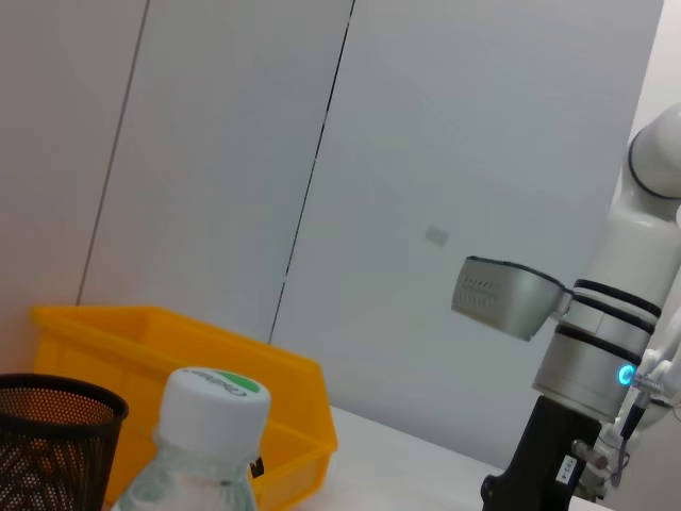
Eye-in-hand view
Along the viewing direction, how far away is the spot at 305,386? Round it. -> 55 cm
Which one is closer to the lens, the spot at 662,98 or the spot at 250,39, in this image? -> the spot at 250,39
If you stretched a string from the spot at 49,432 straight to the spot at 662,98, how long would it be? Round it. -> 231 cm
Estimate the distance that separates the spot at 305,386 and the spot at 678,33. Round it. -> 219 cm
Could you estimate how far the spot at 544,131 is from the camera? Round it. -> 85 cm
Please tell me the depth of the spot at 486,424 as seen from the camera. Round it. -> 87 cm
